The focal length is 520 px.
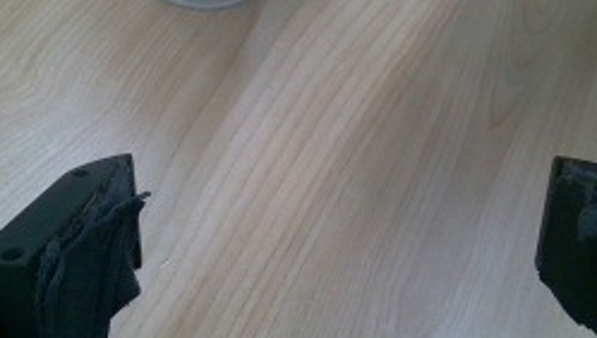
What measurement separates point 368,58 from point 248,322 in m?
0.137

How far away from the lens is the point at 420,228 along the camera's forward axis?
0.224m

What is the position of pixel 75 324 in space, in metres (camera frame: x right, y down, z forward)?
(-0.028, 0.020, 0.065)

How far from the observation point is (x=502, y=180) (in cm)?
25.0

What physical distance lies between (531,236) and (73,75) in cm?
21.0

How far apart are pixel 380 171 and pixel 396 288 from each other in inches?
2.01

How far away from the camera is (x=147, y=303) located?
175mm

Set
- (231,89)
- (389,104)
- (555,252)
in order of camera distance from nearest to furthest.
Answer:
(555,252)
(231,89)
(389,104)

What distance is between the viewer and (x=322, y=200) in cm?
21.3

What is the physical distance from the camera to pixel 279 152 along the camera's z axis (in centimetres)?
21.5

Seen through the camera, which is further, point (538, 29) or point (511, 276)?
point (538, 29)

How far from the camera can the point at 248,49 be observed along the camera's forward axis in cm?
23.0

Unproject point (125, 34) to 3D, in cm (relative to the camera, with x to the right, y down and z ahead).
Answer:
(-7.1, -5.5, 21.3)

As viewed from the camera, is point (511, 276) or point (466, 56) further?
point (466, 56)

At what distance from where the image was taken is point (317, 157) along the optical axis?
22.1cm

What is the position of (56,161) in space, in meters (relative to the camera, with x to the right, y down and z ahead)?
(-0.086, -0.003, 0.183)

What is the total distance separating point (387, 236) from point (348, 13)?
113 millimetres

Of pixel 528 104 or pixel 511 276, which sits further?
pixel 528 104

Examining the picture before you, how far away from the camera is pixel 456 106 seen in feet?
0.849

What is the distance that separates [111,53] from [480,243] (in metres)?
0.176

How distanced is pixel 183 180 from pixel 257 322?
0.059 metres

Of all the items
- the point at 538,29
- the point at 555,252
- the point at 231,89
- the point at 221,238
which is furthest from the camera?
the point at 538,29

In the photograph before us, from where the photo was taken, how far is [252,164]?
0.687ft
